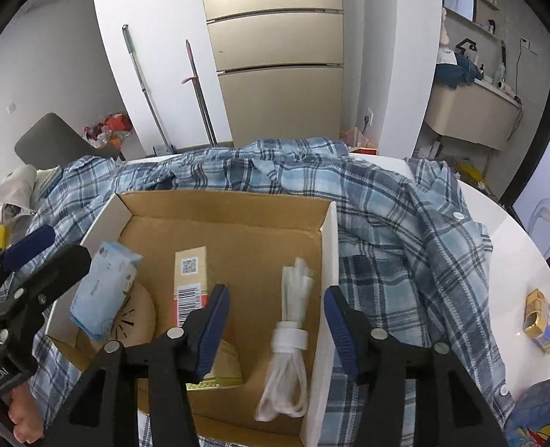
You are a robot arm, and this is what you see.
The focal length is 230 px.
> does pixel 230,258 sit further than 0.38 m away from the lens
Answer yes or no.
no
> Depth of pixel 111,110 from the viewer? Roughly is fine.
2.21 m
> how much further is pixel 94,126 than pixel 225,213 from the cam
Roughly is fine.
1.86 m
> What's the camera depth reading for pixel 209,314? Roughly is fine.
0.09 m
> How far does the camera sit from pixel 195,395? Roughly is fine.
0.12 m
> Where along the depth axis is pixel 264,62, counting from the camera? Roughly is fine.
0.74 m
